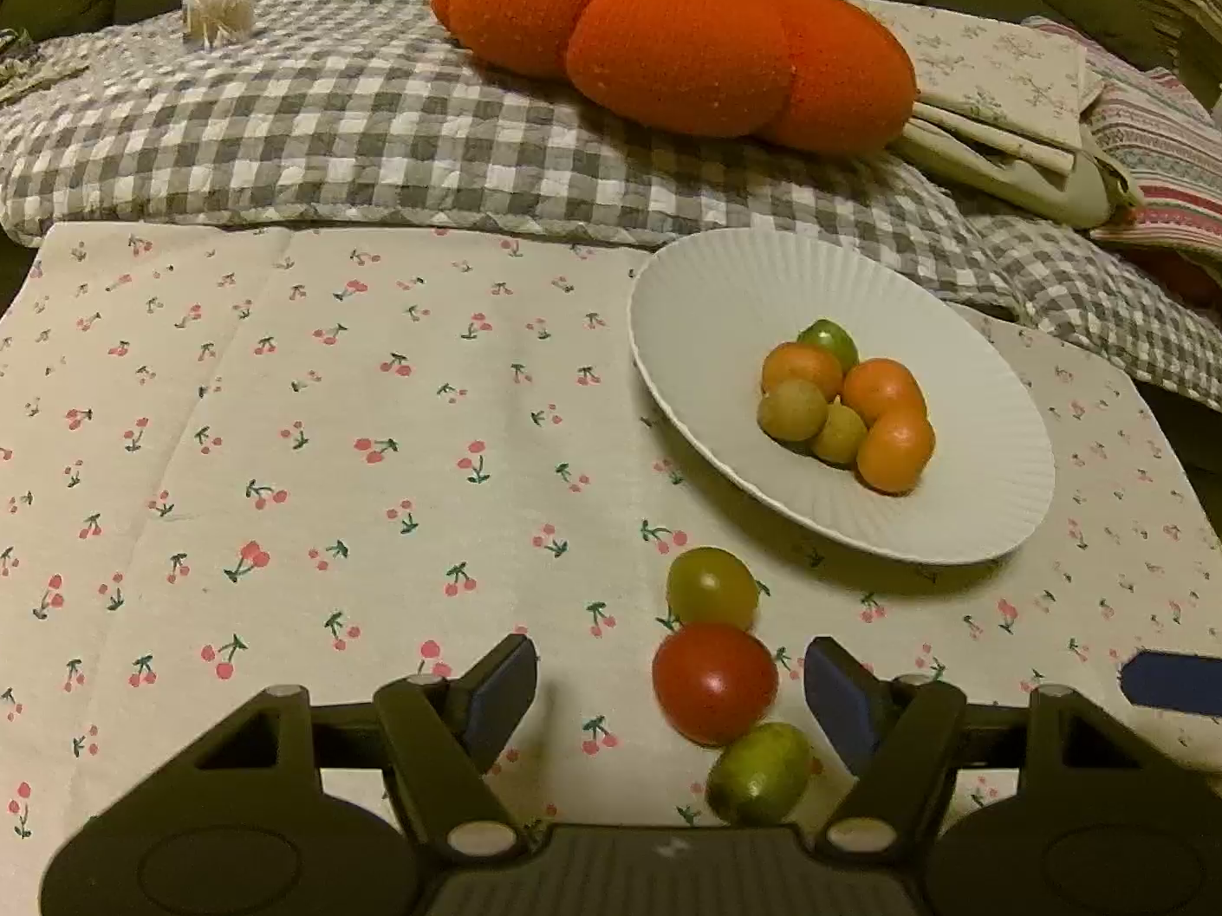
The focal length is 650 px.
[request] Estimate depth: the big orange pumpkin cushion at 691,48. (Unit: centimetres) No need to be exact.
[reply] 29 cm
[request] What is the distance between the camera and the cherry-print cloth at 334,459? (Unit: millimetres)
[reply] 222 mm
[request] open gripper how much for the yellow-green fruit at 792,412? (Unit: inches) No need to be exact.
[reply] 1 in
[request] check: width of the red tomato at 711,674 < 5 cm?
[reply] yes
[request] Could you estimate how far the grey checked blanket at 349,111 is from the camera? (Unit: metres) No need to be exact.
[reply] 0.29 m
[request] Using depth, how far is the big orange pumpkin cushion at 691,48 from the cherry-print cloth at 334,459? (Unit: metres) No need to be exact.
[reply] 0.27 m
